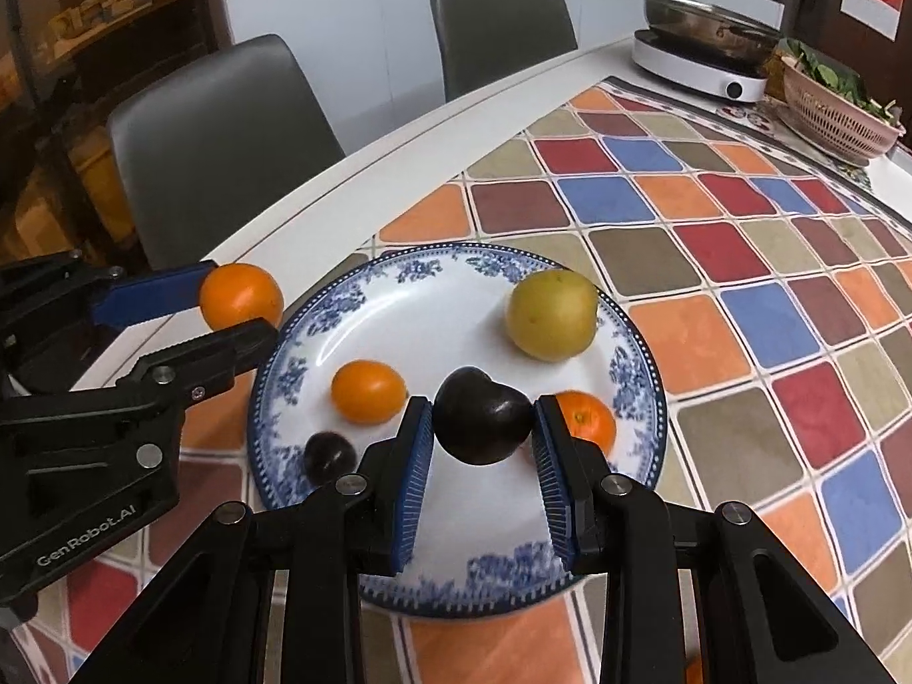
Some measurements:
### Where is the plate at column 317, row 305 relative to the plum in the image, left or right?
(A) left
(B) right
A

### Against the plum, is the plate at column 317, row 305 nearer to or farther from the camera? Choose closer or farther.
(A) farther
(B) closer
A

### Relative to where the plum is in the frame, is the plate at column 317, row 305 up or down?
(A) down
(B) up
B

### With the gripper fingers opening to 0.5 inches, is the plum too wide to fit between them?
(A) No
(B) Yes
B

